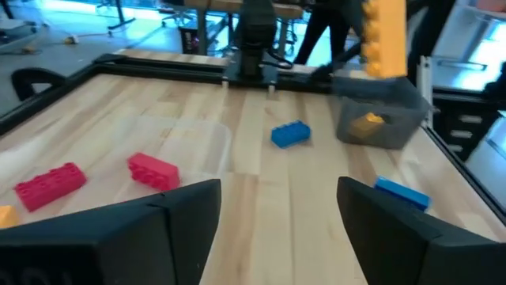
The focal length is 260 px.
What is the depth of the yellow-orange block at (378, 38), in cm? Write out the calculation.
Real size ≈ 3.0 cm
Opposite edges: (364, 39), (404, 38)
Apparent size = √((404 − 364)² + (39 − 38)²) = 40 px
Depth = focal length × real size / apparent size = 260 × 3.0 / 40 = 19.5 cm
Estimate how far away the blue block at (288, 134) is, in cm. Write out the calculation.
Real size ≈ 6.8 cm
Opposite edges: (271, 140), (308, 128)
Apparent size = √((308 − 271)² + (140 − 128)²) = 39 px
Depth = focal length × real size / apparent size = 260 × 6.8 / 39 = 45.3 cm
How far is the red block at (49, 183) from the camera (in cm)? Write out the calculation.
Real size ≈ 3.4 cm
Opposite edges: (45, 173), (57, 198)
Apparent size = √((57 − 45)² + (198 − 173)²) = 28 px
Depth = focal length × real size / apparent size = 260 × 3.4 / 28 = 31.6 cm
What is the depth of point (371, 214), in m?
0.079
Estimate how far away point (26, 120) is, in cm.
43.1
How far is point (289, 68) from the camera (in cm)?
66.1
